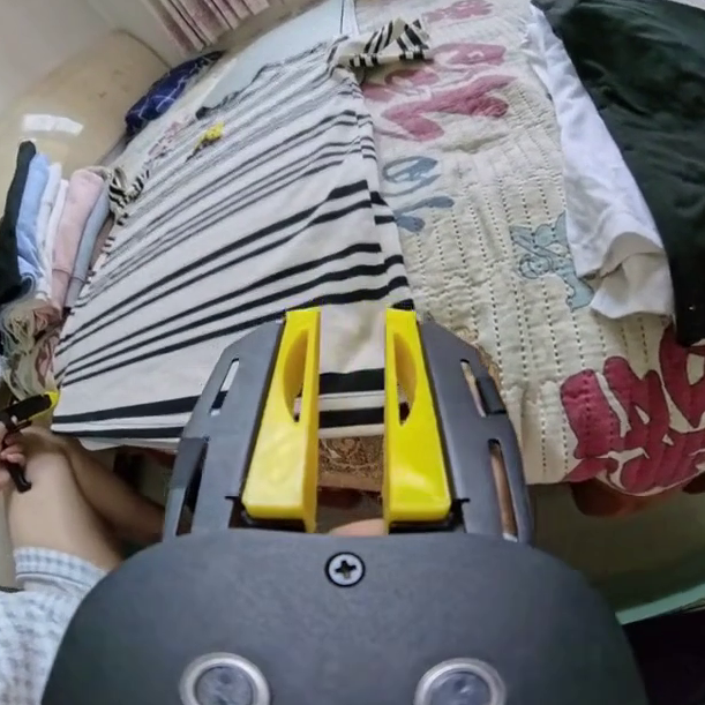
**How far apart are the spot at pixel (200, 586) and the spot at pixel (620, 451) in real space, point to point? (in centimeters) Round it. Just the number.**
27

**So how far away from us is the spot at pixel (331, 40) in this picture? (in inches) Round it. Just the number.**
24

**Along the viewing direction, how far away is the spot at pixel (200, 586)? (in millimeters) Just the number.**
44

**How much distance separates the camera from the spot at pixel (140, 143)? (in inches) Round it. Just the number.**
47

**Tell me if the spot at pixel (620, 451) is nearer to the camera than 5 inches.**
No.

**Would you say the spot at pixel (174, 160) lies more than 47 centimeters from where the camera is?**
Yes.

